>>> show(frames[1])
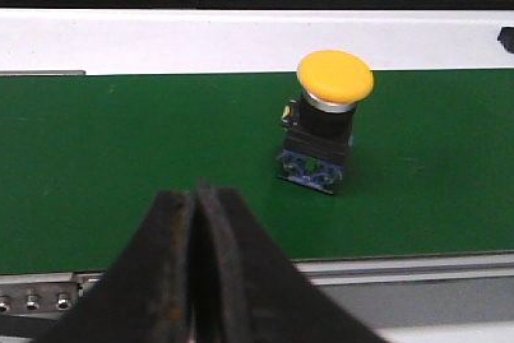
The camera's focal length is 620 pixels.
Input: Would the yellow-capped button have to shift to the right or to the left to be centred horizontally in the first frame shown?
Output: left
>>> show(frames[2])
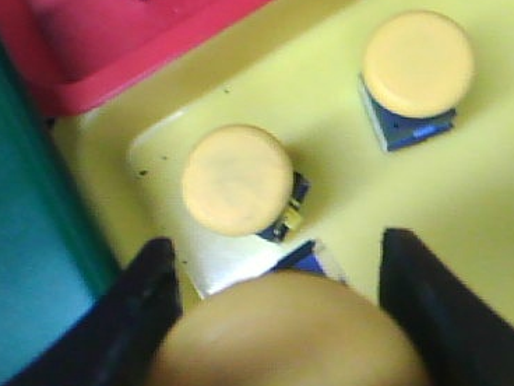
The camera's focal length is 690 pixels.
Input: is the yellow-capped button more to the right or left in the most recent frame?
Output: right
